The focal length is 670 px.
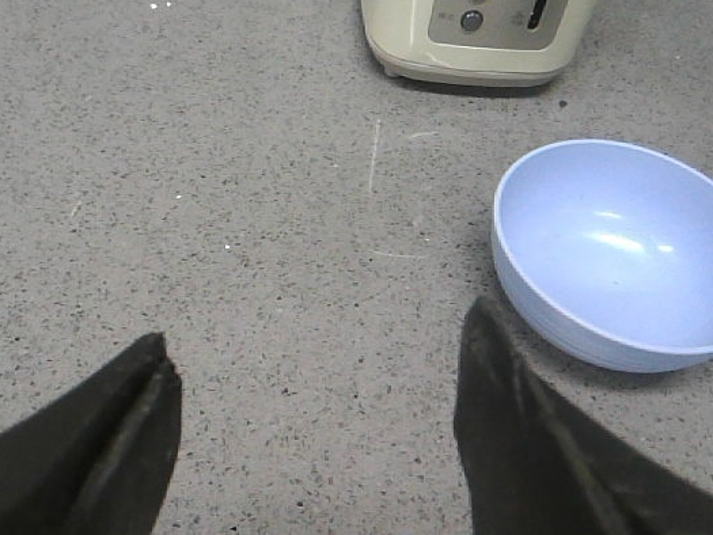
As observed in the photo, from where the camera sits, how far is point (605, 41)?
535 mm

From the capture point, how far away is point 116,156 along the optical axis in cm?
40.2

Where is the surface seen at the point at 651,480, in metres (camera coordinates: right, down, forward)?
(0.033, 0.024, 0.077)

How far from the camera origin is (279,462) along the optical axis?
0.974 ft

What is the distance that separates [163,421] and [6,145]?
35.7 cm

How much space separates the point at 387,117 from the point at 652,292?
0.646ft

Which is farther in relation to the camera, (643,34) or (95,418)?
(643,34)

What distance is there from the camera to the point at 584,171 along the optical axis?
1.226ft

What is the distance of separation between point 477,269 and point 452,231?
29 millimetres

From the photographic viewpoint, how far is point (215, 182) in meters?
0.397

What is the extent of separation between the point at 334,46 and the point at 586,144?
21.4 cm

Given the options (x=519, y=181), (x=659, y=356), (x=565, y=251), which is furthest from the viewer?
(x=565, y=251)

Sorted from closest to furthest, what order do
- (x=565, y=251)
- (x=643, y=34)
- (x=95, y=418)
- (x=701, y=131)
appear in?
(x=95, y=418) → (x=565, y=251) → (x=701, y=131) → (x=643, y=34)

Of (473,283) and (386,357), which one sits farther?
(473,283)

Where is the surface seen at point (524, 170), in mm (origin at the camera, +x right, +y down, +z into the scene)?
(89, -51, 355)

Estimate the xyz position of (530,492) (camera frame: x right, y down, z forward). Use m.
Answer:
(0.023, 0.030, 0.092)

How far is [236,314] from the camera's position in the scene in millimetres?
341

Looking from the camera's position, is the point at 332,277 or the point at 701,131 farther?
the point at 701,131

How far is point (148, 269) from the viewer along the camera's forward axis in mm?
352

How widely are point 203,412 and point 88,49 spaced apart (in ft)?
0.969

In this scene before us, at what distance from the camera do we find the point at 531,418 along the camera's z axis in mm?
92

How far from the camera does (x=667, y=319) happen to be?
1.152 feet
